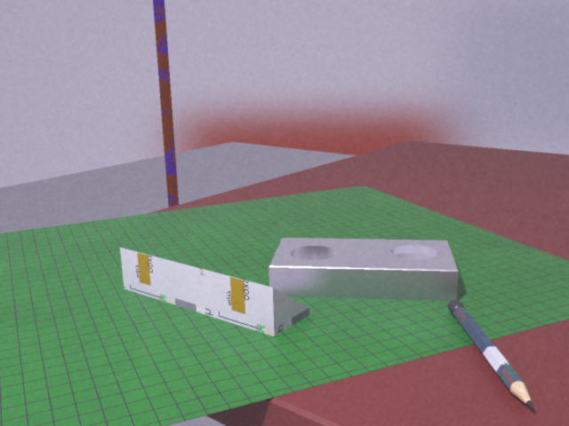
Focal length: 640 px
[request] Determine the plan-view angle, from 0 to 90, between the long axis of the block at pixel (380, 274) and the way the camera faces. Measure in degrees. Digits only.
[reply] 82
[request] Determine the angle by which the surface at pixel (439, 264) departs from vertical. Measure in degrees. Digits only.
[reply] 90
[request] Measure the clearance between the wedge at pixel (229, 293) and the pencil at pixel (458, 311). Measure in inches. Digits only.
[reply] 3.2
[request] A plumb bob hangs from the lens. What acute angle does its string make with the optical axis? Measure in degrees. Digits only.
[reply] 75
